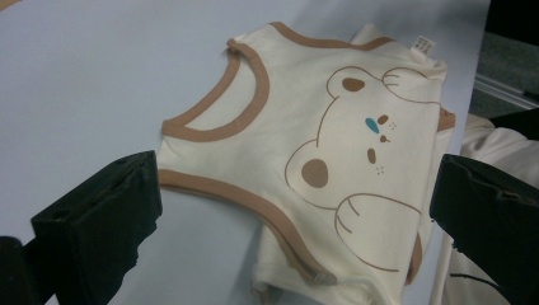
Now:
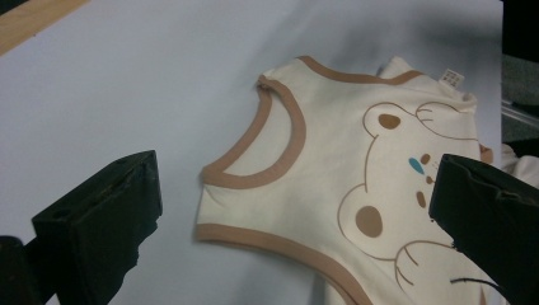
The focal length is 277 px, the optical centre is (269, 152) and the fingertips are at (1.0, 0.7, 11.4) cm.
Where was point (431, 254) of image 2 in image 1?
[374, 206]
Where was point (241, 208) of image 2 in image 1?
[196, 158]
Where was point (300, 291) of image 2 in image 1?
[243, 234]
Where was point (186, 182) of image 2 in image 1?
[147, 133]
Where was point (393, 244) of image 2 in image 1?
[336, 195]
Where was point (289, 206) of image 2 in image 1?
[241, 158]
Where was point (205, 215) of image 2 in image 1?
[161, 163]
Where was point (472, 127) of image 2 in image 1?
[436, 92]
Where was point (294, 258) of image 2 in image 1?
[239, 203]
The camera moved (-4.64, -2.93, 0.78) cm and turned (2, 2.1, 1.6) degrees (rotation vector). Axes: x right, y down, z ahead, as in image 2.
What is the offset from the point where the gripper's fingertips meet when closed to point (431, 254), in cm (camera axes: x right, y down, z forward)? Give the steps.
In image 1: (374, 206)
Lens distortion: small
Without the rotation = (374, 206) rotated by (-2, -2.1, -1.6) degrees = (365, 213)
Disparity in x = 365 - 431 = -66 px
Pixels from centre = 365 - 269 = 96 px
Depth = (focal length * move right - pixels from centre * move ahead) / disparity = (277 * (-4.64) - 96 * 0.78) / (-66) = (-1285.28 - 74.88) / (-66) = -1360.16 / (-66) = 20.6 cm
Right of the camera ~ 12.2 cm
Down from the camera ~ 7.7 cm
From the fingertips = (right, down, depth) - fingertips = (12.2, 7.7, 20.6) - (1.0, 0.7, 11.4) = (11.2, 7.0, 9.2) cm
Would the fingertips close on that exact spot? no
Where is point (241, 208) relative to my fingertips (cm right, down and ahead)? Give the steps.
In image 1: (196, 158)
Lens distortion: small
Without the rotation = (196, 158) rotated by (-2, -2.1, -1.6) degrees = (185, 170)
Disparity in x = 185 - 241 = -56 px
Pixels from centre = 185 - 269 = -84 px
Depth = (focal length * move right - pixels from centre * move ahead) / disparity = (277 * (-4.64) - (-84) * 0.78) / (-56) = (-1285.28 - (-65.52)) / (-56) = -1219.76 / (-56) = 21.8 cm
Right of the camera = (x - centre x) * depth / focal length = (241 - 269) * 21.8 / 277 = -2.2 cm
Down from the camera = (y - centre y) * depth / focal length = (208 - 152) * 21.8 / 277 = 4.4 cm
From the fingertips = (right, down, depth) - fingertips = (-2.2, 4.4, 21.8) - (1.0, 0.7, 11.4) = (-3.2, 3.7, 10.4) cm
Would the fingertips close on that exact spot? no
